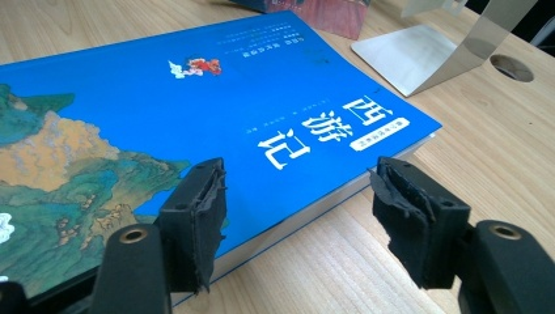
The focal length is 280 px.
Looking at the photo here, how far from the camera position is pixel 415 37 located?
1.065 feet

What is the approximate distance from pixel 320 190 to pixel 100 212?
0.330 ft

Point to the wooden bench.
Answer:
(496, 130)

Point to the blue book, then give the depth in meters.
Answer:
[216,124], 0.163 meters

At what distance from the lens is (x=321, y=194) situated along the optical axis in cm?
14.0

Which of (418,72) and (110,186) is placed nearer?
(110,186)

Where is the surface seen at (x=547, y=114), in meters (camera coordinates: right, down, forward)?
(0.268, -0.043, 0.279)

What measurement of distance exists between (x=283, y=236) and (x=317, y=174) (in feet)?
0.13

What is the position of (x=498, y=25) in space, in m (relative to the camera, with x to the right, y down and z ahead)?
(0.195, -0.116, 0.248)

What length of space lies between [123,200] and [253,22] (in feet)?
0.58

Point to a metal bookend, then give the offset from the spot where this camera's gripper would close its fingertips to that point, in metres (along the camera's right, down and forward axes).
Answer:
(426, 59), offset (0.151, -0.113, 0.189)

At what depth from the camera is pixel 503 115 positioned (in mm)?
267

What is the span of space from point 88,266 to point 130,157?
53 mm

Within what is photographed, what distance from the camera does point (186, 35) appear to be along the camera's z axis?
0.21m

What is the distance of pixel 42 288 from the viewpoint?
103 mm

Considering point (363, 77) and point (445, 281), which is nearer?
point (445, 281)

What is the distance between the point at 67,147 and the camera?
0.14 meters

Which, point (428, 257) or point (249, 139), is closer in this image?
point (428, 257)

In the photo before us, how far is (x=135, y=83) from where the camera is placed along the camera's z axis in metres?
0.17

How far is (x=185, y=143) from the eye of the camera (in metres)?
0.15
